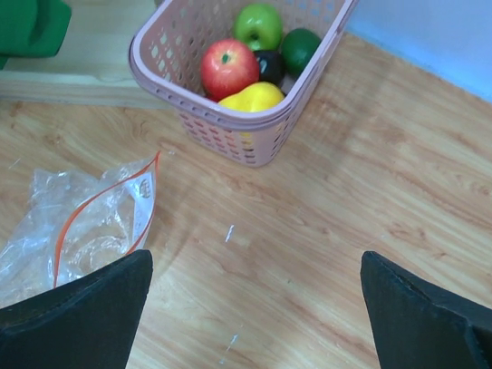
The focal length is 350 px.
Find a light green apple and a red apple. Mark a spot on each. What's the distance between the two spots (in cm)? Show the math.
Light green apple: pixel (258, 29), depth ≈ 52.4 cm
Red apple: pixel (230, 67), depth ≈ 45.1 cm
Difference in the image plane ≈ 9.4 cm
Depth difference = 52.4 − 45.1 = 7.3 cm
Total distance = √(difference in the image plane² + depth difference²) = √(9.4² + 7.3²) = 11.9 cm
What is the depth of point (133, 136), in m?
0.548
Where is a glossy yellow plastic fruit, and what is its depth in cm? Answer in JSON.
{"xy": [260, 95], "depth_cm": 42.7}
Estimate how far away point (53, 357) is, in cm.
8.3
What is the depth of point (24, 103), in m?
0.563
